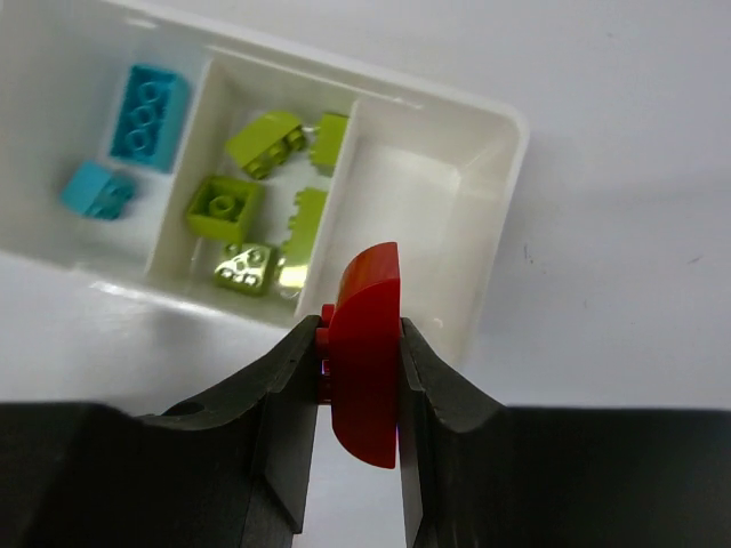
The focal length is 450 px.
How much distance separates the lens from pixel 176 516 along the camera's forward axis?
48 mm

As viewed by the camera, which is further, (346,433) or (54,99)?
(54,99)

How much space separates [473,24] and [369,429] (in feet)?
0.97

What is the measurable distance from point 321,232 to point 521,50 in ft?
0.66

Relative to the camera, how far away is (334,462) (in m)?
0.31

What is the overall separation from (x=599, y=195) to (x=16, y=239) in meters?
0.37

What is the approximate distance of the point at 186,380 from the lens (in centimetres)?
31.0

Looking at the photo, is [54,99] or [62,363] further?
[62,363]

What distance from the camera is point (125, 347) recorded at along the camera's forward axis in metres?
0.31

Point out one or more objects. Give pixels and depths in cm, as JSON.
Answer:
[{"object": "red brick", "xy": [369, 377], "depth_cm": 12.6}, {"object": "white tray", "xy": [503, 121], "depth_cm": 22.6}]

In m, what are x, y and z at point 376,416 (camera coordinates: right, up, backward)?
(0.000, -0.042, -0.130)

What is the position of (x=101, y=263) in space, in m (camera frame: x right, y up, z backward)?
(-0.180, 0.005, -0.291)

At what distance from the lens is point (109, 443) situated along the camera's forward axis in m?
0.04

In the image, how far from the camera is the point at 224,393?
0.276ft

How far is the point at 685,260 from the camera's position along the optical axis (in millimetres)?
318

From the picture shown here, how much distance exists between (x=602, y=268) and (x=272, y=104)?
0.831ft

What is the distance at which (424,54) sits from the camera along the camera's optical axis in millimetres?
315

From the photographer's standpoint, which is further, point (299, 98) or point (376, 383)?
point (299, 98)
